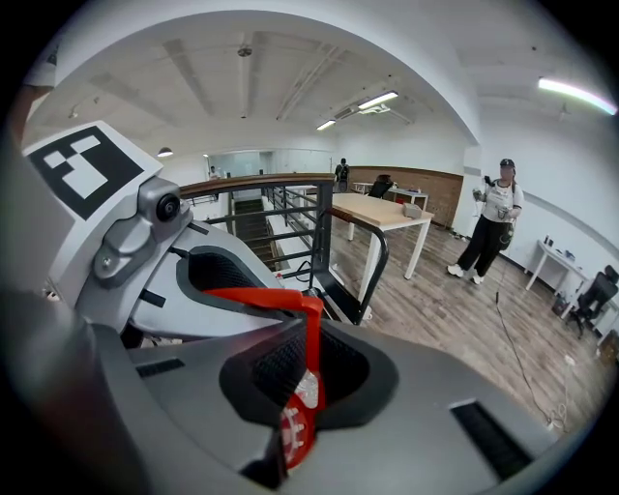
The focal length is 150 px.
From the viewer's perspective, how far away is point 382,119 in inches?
141.25

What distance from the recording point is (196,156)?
4.483 meters

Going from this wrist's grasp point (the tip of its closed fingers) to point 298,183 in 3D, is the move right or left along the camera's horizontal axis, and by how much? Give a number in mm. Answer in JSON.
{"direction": "left", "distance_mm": 79}

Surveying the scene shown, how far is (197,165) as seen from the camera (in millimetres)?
4727

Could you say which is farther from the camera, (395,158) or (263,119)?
(263,119)

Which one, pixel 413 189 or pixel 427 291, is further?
pixel 413 189

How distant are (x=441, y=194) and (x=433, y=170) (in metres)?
0.678

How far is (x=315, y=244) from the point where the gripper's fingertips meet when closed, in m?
0.814

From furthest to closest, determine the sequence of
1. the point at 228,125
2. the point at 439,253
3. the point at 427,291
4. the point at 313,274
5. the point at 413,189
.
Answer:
the point at 228,125
the point at 413,189
the point at 439,253
the point at 427,291
the point at 313,274

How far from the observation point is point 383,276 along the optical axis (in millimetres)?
1535

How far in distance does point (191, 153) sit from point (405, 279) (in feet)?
25.812

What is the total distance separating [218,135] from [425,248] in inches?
297.59

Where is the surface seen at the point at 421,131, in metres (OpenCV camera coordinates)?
(2.981, -3.179, 2.764)

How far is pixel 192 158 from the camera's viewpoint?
14.598 feet

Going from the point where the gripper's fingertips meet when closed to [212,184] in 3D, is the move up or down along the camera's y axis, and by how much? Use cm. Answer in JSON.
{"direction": "up", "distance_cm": 40.6}

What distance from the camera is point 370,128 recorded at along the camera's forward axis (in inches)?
162.10

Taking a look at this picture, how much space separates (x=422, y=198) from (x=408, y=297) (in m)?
3.565

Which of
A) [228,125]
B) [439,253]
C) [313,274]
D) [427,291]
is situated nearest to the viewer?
[313,274]

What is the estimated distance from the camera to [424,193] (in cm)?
336.6

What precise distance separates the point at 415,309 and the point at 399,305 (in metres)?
0.153

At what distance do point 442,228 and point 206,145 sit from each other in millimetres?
8655

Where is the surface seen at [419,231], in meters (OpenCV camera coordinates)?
(2.420, -0.355, 2.840)

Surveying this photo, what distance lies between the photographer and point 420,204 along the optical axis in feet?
11.484

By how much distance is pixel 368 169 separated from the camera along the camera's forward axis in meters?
4.985

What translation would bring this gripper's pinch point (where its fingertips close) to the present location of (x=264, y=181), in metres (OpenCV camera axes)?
(-0.272, -0.442, 0.684)

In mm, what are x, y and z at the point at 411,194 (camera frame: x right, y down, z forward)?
(2536, -1339, 3168)
